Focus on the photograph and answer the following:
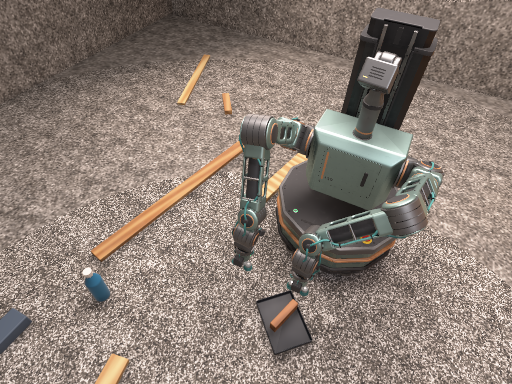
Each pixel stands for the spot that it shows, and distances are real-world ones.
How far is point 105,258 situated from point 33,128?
1.191 m

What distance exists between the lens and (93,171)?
74.78 inches

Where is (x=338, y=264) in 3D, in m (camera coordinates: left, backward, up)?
(-0.348, -1.414, -0.306)

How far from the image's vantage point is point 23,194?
5.794 ft

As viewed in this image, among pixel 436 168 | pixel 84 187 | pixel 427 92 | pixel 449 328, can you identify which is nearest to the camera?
pixel 436 168

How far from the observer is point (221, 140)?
83.75 inches

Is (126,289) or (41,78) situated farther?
(41,78)

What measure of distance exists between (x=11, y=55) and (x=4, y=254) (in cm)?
148.8

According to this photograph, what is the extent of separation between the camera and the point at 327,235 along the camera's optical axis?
93.8 centimetres

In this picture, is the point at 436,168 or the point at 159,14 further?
the point at 159,14

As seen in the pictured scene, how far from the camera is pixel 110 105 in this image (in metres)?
2.338

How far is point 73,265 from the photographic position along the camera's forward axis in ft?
4.920

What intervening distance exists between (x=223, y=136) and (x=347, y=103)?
3.461 ft

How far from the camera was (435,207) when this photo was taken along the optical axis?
5.955 ft

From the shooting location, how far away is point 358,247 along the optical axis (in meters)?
1.320

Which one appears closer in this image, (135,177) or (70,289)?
(70,289)

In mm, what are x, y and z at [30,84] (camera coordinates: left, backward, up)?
(1639, -2433, 781)

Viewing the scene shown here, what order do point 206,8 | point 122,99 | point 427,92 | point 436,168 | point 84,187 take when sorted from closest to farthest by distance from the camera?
point 436,168, point 84,187, point 122,99, point 427,92, point 206,8

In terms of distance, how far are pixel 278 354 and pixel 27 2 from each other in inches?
104.00

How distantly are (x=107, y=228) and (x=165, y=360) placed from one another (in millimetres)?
712

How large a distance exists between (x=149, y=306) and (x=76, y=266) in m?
0.403

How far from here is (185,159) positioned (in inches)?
78.56

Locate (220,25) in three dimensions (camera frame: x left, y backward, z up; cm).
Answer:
(34.9, -328.7, 163.5)
